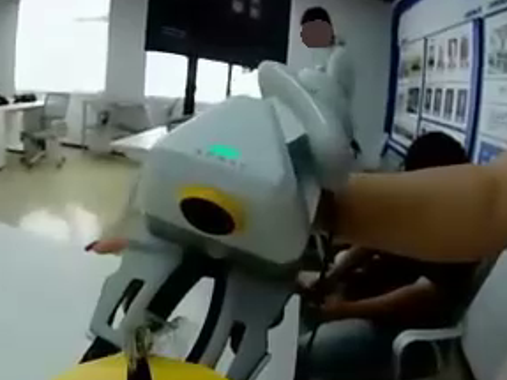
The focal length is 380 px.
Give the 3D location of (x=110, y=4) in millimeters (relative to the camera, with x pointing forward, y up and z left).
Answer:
(4593, 2678, 1889)

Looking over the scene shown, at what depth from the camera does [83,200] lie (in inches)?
133.21

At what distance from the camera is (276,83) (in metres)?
0.157

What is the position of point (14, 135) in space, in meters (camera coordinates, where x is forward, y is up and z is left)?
(4.091, 0.724, 3.042)

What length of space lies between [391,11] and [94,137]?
4346 mm

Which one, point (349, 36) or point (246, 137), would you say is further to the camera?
point (349, 36)

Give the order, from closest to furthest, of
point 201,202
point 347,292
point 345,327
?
point 201,202
point 345,327
point 347,292

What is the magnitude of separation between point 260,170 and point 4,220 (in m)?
3.227

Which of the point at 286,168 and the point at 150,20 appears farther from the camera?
the point at 150,20

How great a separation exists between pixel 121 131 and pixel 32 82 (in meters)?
1.793

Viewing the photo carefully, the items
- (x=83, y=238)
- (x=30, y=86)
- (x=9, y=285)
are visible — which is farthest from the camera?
(x=30, y=86)

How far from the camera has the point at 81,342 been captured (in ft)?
1.893

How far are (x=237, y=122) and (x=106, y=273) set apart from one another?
79.0 centimetres

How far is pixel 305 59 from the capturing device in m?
4.567

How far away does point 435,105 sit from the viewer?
2.929 meters

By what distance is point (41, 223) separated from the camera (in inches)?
107.39

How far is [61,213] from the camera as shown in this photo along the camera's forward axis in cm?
300.5

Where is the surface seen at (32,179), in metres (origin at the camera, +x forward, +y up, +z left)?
(3.692, 0.115, 2.467)

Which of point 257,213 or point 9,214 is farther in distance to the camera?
point 9,214

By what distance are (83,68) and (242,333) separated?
5482mm

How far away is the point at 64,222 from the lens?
2.841 m

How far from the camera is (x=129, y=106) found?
4.619m

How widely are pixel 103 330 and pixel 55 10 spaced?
5.920 meters
